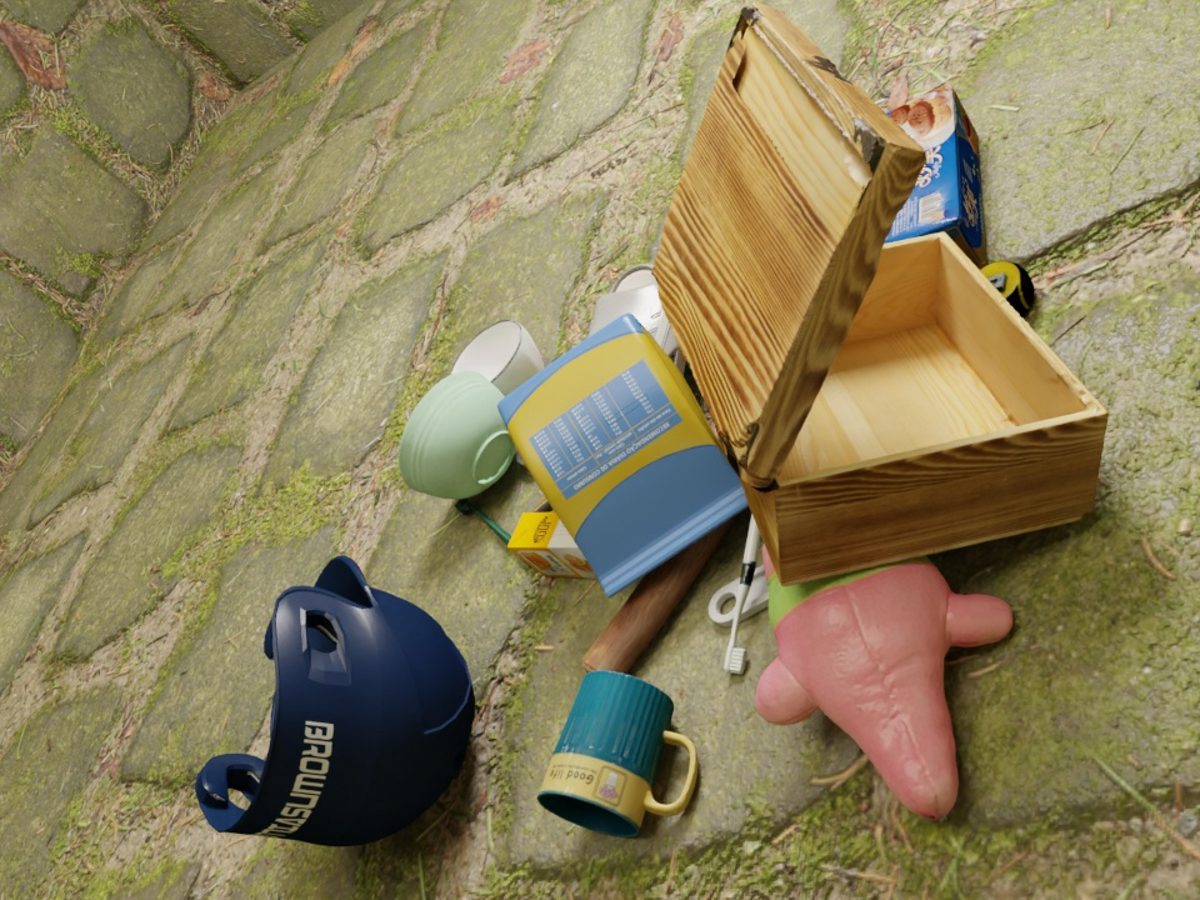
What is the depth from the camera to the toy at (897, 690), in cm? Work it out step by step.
Opposite edges: (988, 595), (918, 815)
True size across the view ≈ 16.1 cm
Apparent size = √((988 - 918)² + (815 - 595)²) = 231 px
Focal length ≈ 1150 px
Depth = focal length × true size / apparent size = 1150 × 16.1 / 231 = 80.2 cm
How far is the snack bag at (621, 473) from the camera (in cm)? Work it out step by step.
Opposite edges: (556, 358), (678, 554)
True size across the view ≈ 20.5 cm
Apparent size = √((678 - 556)² + (554 - 358)²) = 231 px
Depth = focal length × true size / apparent size = 1150 × 20.5 / 231 = 102.1 cm
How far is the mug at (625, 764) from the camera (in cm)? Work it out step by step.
Opposite edges: (654, 685), (593, 831)
True size across the view ≈ 12.5 cm
Apparent size = √((654 - 593)² + (831 - 685)²) = 158 px
Depth = focal length × true size / apparent size = 1150 × 12.5 / 158 = 91.0 cm
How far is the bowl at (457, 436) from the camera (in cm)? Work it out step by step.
Opposite edges: (457, 372), (457, 500)
True size across the view ≈ 14.2 cm
Apparent size = 500 - 372 = 128 px
Depth = focal length × true size / apparent size = 1150 × 14.2 / 128 = 127.6 cm
